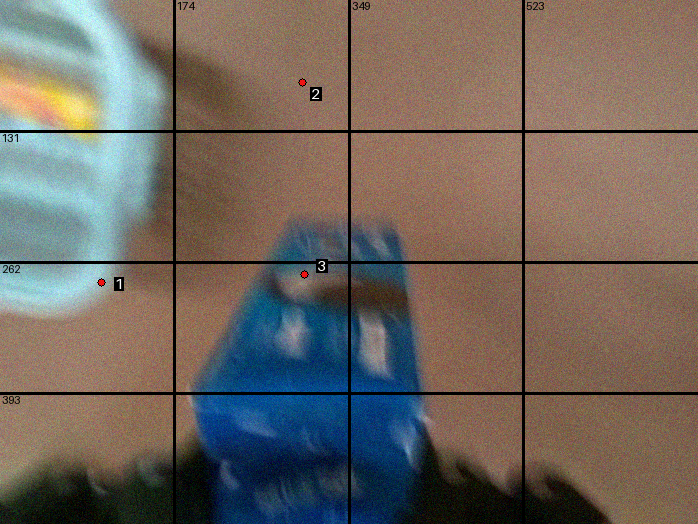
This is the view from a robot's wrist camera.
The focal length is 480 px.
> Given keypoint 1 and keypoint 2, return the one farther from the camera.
Keypoint 2
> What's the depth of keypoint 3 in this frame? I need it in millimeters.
177 millimeters
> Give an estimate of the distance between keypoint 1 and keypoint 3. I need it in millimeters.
282 millimeters
